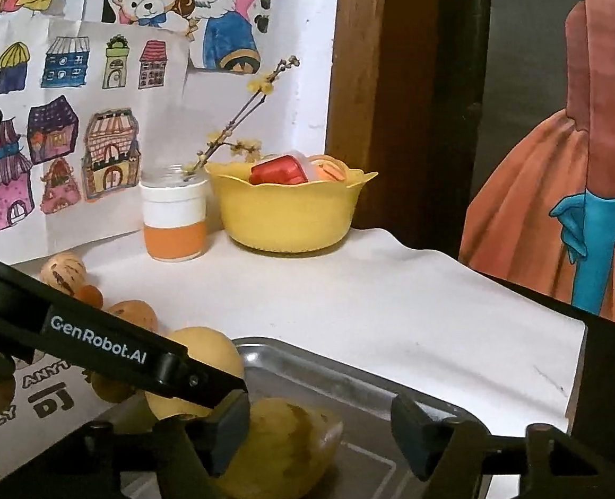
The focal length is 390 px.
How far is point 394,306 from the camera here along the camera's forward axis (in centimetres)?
37.8

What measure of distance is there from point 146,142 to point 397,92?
0.378 meters

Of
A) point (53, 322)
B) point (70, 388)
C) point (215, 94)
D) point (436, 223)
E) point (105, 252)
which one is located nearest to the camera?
point (53, 322)

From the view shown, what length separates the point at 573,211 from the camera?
0.577 meters

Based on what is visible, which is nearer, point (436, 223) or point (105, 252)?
point (105, 252)

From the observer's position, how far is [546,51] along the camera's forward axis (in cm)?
53.4

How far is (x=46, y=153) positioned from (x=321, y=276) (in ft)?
1.075

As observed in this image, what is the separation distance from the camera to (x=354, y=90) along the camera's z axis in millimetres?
554

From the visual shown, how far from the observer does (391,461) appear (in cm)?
19.2

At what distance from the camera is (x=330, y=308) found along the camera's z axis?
0.368 meters

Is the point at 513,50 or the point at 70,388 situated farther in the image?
the point at 513,50

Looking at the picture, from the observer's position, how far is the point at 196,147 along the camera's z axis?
50.4cm

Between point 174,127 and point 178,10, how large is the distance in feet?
0.513

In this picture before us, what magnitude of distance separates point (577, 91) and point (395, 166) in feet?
1.171

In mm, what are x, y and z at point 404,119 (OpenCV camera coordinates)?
(157, -220, 622)

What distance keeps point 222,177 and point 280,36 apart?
0.929ft

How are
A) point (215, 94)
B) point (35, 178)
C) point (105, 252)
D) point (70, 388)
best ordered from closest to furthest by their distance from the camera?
point (70, 388), point (35, 178), point (105, 252), point (215, 94)

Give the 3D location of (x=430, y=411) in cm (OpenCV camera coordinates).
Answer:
(7.4, 9.6, 21.6)

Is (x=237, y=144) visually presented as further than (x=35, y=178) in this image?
Yes

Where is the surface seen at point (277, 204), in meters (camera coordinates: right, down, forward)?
(-0.032, -0.048, 0.427)

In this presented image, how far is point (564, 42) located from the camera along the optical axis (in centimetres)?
50.9

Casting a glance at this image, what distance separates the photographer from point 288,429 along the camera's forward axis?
6.08 inches

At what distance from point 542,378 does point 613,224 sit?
1.468ft
